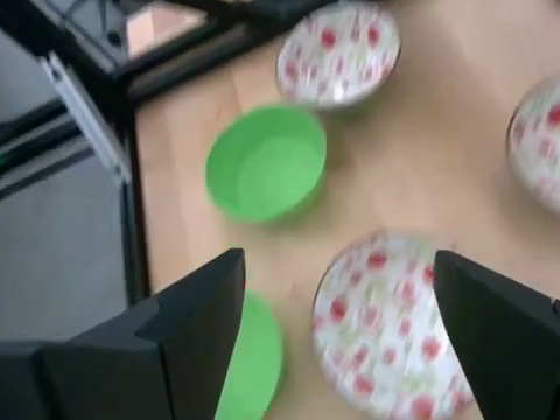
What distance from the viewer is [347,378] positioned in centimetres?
24.8

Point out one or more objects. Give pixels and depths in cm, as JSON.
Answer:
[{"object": "speckled bowl", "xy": [392, 317], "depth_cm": 28.2}]

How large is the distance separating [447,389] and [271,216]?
0.607ft

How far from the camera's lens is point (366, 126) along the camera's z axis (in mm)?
369

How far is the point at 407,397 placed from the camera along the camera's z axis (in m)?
0.24

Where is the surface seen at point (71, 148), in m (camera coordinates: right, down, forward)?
(-0.273, -0.081, 0.515)

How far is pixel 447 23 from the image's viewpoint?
382mm

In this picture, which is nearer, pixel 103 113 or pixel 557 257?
pixel 557 257

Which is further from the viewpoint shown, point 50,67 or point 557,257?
point 50,67

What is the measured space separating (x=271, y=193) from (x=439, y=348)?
0.664 feet

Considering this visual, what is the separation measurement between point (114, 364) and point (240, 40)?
0.47 meters

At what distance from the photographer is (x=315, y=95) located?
386 mm

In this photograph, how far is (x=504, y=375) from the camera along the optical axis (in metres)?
0.07

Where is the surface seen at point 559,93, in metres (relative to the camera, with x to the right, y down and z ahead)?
(0.212, -0.088, 0.269)

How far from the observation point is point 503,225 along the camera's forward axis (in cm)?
29.0

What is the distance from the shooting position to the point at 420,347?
26.7cm

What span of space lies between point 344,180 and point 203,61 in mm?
252

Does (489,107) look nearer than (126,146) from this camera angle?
Yes
